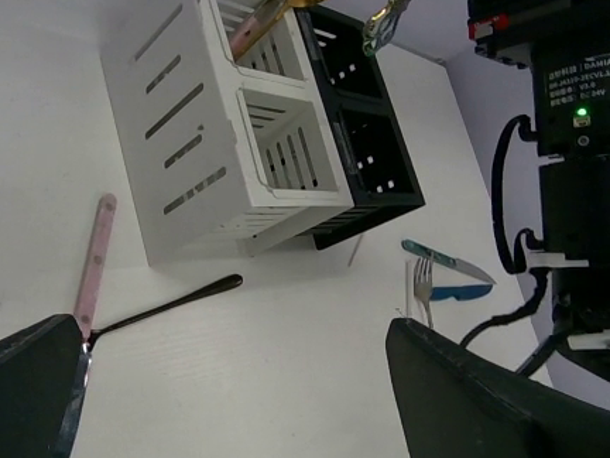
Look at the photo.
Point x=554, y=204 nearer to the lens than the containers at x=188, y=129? yes
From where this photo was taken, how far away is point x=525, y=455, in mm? 78 millimeters
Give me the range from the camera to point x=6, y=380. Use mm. 101 millimeters
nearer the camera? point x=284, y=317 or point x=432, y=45 point x=284, y=317
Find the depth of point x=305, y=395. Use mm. 498 millimeters
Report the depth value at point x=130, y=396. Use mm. 376 millimeters
